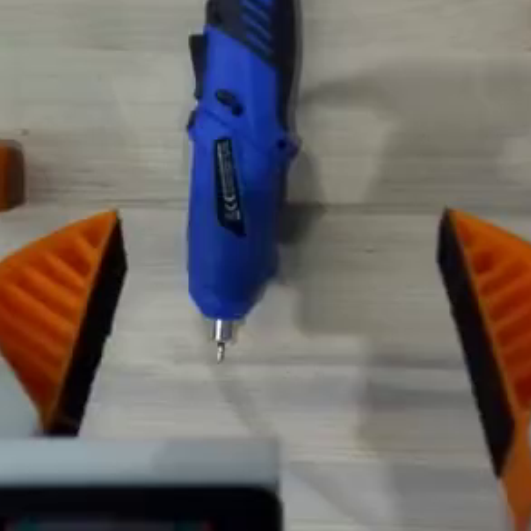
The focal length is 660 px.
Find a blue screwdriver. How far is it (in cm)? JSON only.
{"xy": [243, 115], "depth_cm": 33.5}
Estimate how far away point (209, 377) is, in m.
0.388
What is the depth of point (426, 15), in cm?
36.5
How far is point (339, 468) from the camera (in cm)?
38.7
